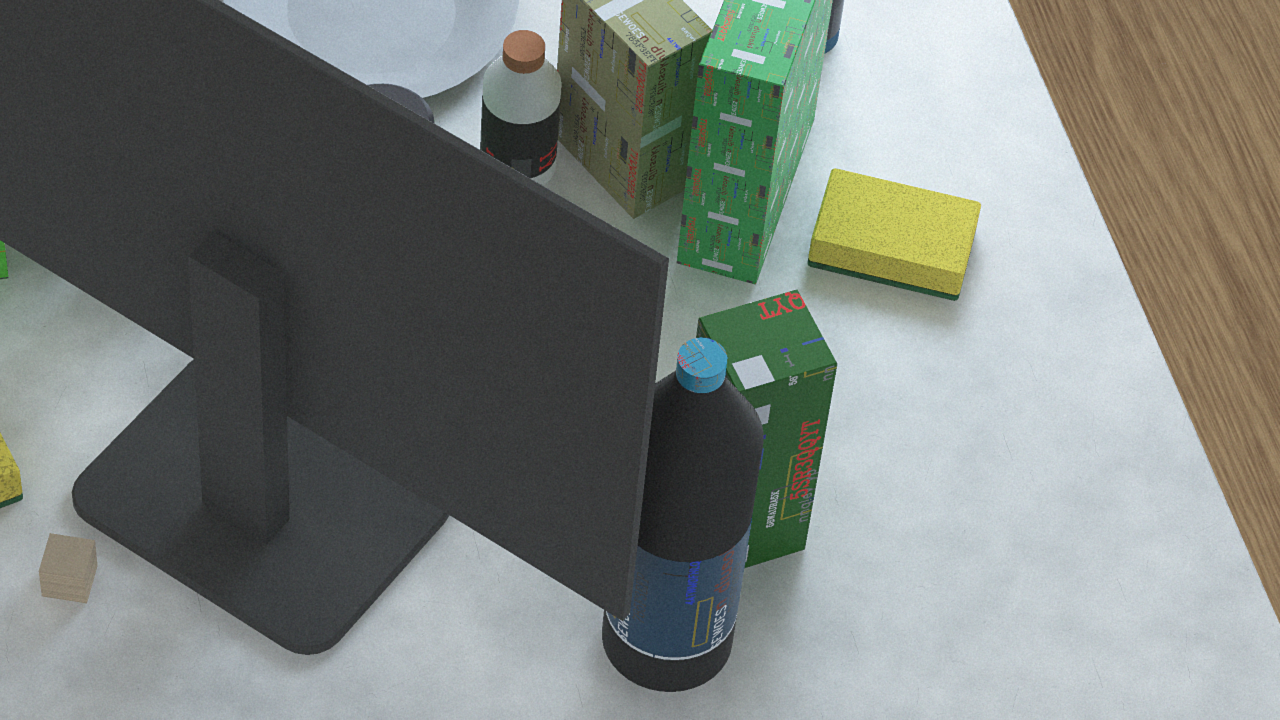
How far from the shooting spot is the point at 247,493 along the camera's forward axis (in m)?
2.441

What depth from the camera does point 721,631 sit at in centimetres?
240.1

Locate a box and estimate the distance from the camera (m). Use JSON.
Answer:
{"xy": [630, 94], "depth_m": 2.583}

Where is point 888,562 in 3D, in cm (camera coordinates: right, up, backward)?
(17.0, -13.8, -250.9)

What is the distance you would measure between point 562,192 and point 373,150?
1.883 ft

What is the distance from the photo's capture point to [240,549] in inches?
97.25

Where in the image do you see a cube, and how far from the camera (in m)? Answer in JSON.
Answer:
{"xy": [68, 568], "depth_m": 2.428}

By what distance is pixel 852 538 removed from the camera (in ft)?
8.264

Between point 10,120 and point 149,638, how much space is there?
14.05 inches

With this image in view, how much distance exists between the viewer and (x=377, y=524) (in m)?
2.489

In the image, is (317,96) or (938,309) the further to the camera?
(938,309)

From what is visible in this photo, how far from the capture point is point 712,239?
103.14 inches

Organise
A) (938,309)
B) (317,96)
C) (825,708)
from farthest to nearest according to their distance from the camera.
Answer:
1. (938,309)
2. (825,708)
3. (317,96)

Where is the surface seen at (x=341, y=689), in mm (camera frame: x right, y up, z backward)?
(-197, -217, -2421)

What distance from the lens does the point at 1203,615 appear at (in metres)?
2.499

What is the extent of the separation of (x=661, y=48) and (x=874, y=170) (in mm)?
242

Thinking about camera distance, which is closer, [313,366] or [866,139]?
[313,366]

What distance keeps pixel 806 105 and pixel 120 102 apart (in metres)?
0.596

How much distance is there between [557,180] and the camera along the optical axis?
2693 millimetres
